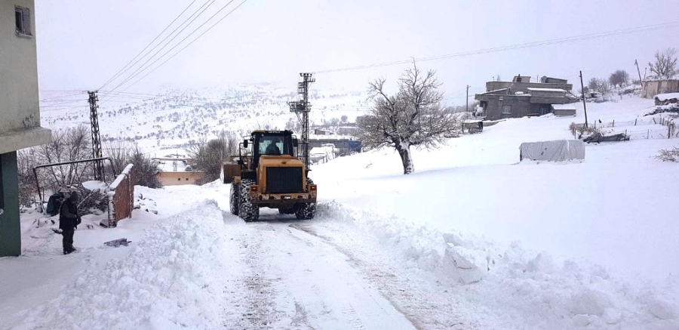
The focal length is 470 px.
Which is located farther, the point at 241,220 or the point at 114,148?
the point at 114,148

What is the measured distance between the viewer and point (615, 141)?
4062 centimetres

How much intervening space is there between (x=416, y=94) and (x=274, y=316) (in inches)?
1172

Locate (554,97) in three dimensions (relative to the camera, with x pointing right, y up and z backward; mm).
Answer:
(36418, 11480, -79625)

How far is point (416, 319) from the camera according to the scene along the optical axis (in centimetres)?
614

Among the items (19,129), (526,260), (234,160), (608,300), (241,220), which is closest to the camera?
(608,300)

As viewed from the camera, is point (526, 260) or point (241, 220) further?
point (241, 220)

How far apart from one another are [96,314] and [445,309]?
448 cm

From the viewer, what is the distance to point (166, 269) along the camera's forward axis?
7.51 metres

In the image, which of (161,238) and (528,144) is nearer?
(161,238)

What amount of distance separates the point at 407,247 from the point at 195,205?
15.4m

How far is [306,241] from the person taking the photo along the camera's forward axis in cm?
1188

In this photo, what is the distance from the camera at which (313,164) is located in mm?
79312

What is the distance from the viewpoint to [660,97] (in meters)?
60.8

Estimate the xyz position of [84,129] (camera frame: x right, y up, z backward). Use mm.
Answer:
(-23502, 3273, -43469)

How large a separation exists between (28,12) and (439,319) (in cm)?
1117

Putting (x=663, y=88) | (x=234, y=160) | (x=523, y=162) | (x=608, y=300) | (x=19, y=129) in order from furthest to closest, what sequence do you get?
(x=663, y=88), (x=523, y=162), (x=234, y=160), (x=19, y=129), (x=608, y=300)

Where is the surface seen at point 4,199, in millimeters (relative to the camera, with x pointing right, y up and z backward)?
(-7405, -768, -10422)

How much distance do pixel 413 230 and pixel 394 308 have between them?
4709 mm

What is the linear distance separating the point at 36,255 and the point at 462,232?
9753mm

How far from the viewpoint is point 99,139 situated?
3144 cm

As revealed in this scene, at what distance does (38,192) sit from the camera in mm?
15094

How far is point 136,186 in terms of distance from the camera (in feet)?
102
